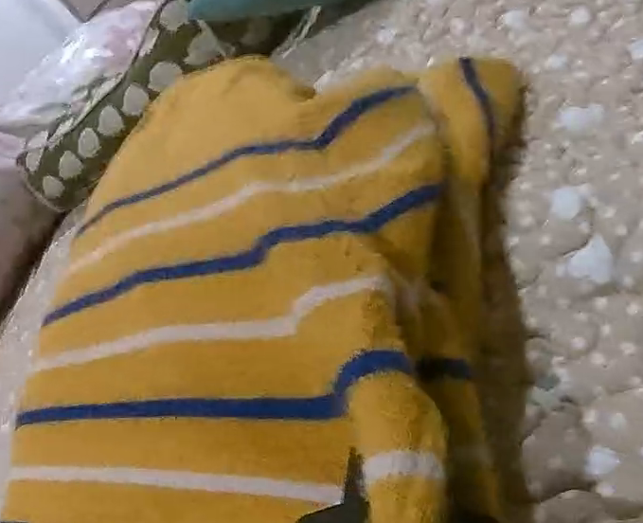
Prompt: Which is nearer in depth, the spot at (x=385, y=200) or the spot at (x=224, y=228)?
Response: The spot at (x=385, y=200), by the look of it.

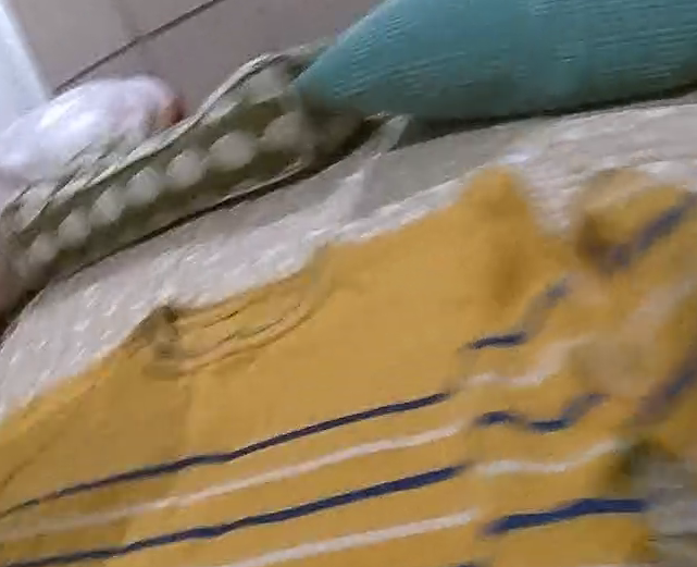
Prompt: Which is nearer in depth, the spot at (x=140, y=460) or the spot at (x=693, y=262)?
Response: The spot at (x=693, y=262), by the look of it.

